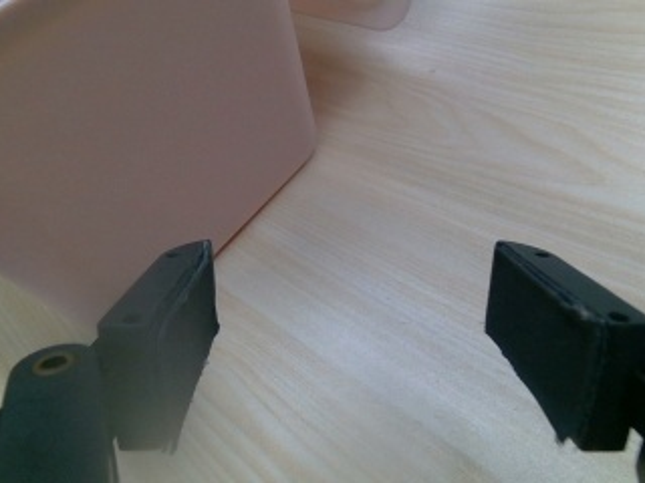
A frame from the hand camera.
- What depth would a depth sensor at the camera report for point 643,21 (m)? Tell me briefly.
- Approximately 0.234 metres.
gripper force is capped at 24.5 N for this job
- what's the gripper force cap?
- 24.5 N
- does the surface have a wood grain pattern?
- yes, it does
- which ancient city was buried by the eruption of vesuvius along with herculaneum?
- pompeii
- Guess how far the box wall at 89,151 is from the lens. Measure in m. Tell me briefly.
- I'd estimate 0.129 metres.
- dist the box wall at 89,151 to point 248,345 (m)? Tell me briefly.
- Just about 0.092 metres.
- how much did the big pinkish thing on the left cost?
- i can't tell its price from the photo.
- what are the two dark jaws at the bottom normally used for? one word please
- gripping
- In this image, is point 510,371 over 0.07 metres away from the camera? Return a boolean.
- true
